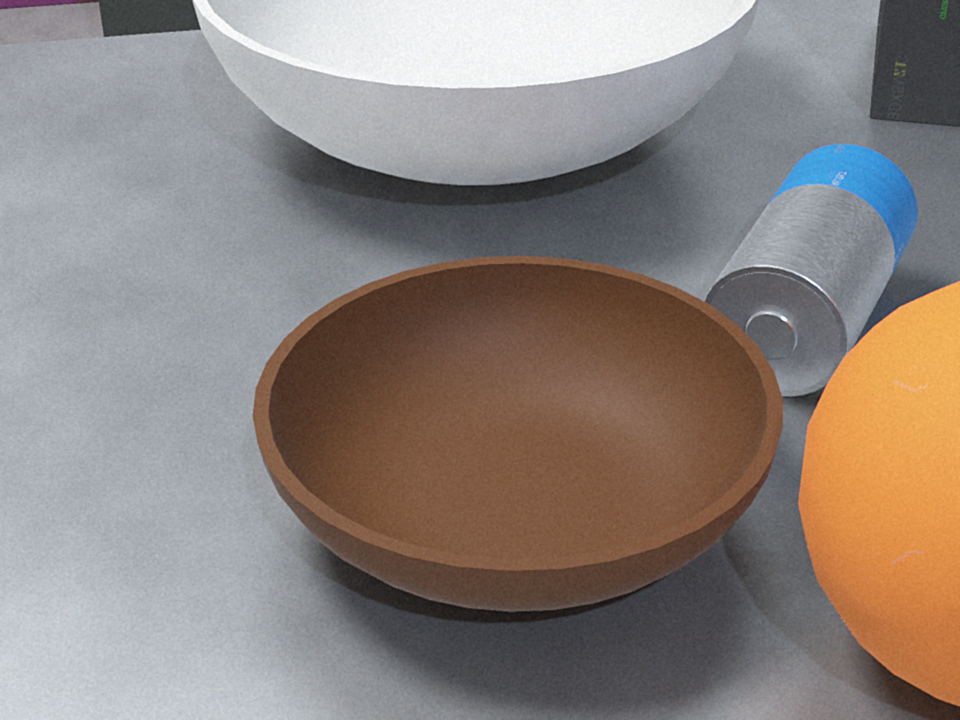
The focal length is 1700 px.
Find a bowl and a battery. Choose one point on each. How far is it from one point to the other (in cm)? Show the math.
Bowl: at (475, 50), depth ≈ 51.4 cm
Battery: at (818, 262), depth ≈ 36.1 cm
Difference in the image plane ≈ 10.3 cm
Depth difference = 51.4 − 36.1 = 15.3 cm
Distance = √(difference in the image plane² + depth difference²) = √(10.3² + 15.3²) = 18.4 cm
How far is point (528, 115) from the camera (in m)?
0.401
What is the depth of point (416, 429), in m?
0.359
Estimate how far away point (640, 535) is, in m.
0.331
